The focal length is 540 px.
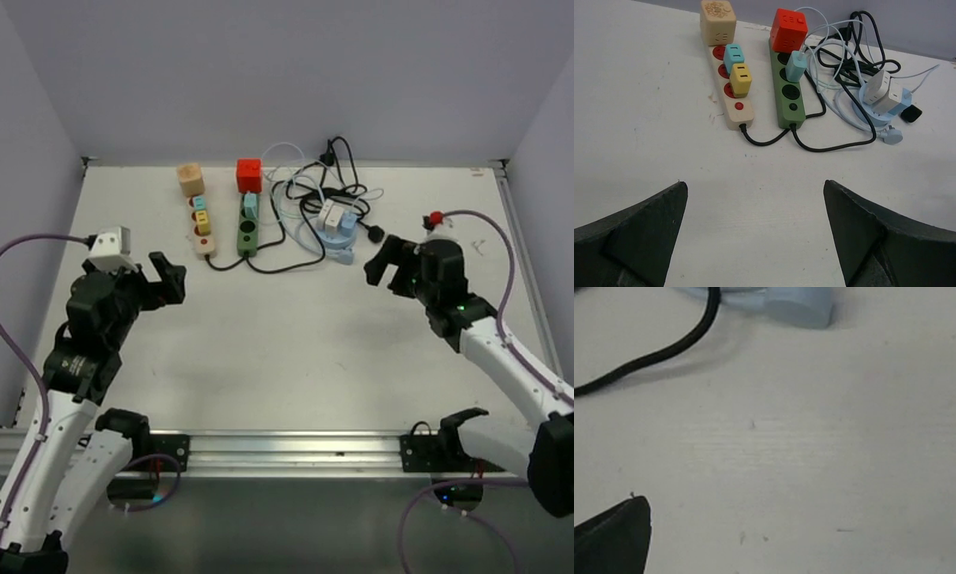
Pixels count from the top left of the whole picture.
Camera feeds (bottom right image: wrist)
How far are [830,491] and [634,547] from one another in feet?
0.53

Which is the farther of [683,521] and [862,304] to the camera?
[683,521]

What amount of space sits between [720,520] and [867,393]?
0.11 metres

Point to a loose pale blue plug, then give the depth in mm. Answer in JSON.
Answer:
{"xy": [805, 301], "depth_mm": 274}

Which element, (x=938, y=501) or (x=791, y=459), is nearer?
(x=938, y=501)

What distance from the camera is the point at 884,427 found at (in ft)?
0.91

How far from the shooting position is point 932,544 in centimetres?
25.9

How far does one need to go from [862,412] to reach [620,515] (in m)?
0.18

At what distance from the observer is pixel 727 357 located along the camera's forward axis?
0.33 meters

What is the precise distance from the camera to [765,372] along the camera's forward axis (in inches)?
12.39

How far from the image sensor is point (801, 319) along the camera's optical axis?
0.29 meters

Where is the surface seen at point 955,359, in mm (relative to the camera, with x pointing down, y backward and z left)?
(-35, -264, -96)

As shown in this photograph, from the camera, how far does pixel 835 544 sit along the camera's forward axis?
0.927 feet

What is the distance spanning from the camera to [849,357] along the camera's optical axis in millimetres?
291

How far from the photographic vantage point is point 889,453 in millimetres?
274

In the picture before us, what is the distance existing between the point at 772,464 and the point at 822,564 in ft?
0.21

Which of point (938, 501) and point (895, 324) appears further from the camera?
point (895, 324)

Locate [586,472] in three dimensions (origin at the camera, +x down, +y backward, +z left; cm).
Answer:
(2.8, -37.0, 11.9)
